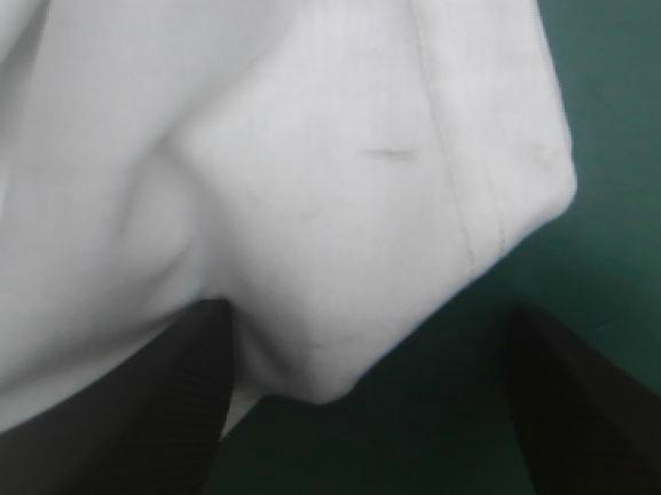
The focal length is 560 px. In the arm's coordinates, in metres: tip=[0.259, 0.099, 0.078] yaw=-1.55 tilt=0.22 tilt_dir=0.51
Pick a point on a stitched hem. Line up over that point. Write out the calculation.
Stitched hem: pixel (487, 173)
Going straight down, the gripper lands at: (371, 342)
Offset right in the picture ≈ 0.022 m
Offset up in the picture ≈ 0.038 m
Picture right, in the arm's axes = (cos(yaw), sin(yaw)) = (cos(-1.55), sin(-1.55)) = (0.021, -1.000)
Picture up, in the arm's axes = (-sin(yaw), cos(yaw)) = (1.000, 0.021)
Move = offset right × picture right + offset up × picture up = 0.022 × (0.021, -1.000) + 0.038 × (1.000, 0.021) = (0.038, -0.021) m
Target = tip + move = (0.259, 0.099) + (0.038, -0.021) = (0.297, 0.078) m
Distance to move = √(0.038² + (-0.021)²) = 0.043 m
Lined up already (within 0.02 m)? 0.043 ≥ 0.02, so no
